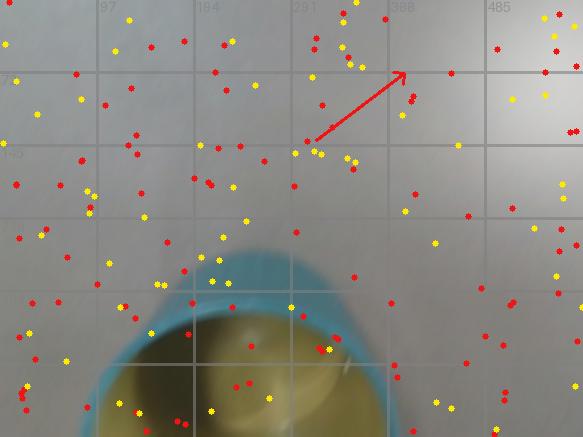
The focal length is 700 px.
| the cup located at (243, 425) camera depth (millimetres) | 260 |
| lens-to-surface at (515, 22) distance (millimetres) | 254 |
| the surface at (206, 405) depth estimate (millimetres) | 259 |
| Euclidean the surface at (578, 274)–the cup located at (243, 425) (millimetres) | 142 |
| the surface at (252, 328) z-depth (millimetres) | 255 |
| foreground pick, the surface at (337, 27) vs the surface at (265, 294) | surface at (265, 294) |
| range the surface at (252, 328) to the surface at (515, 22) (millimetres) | 149 |
